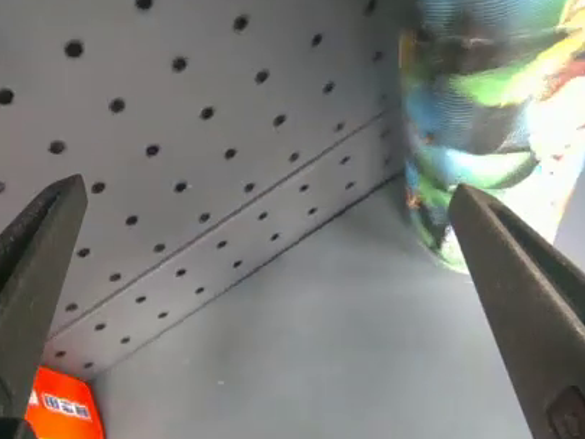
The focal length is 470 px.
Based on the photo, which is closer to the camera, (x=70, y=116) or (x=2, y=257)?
(x=2, y=257)

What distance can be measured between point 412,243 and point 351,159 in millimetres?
58

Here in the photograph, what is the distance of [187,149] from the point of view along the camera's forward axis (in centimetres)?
17.8

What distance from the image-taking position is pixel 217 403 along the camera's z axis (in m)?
0.233

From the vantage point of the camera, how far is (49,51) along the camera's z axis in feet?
0.414

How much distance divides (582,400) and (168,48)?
136 millimetres

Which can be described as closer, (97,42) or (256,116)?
(97,42)

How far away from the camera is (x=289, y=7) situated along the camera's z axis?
0.161 m

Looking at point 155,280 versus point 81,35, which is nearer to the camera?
point 81,35

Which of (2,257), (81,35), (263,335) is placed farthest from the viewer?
(263,335)

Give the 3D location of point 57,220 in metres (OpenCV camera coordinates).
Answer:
(-0.054, 0.000, 0.102)

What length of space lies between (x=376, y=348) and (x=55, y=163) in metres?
0.169

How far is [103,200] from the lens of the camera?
0.568 ft

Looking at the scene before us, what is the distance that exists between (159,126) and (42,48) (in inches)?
1.89

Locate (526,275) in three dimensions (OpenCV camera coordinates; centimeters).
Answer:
(4.7, 1.1, 10.2)

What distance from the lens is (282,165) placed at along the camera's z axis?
215 mm

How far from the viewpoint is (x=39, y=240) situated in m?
0.094

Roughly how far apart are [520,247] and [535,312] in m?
0.015

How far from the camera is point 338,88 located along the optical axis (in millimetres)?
201

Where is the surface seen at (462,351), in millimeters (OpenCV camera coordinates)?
(78, 62, 231)

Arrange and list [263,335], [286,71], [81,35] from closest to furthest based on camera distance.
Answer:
[81,35] → [286,71] → [263,335]

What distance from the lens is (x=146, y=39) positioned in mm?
140
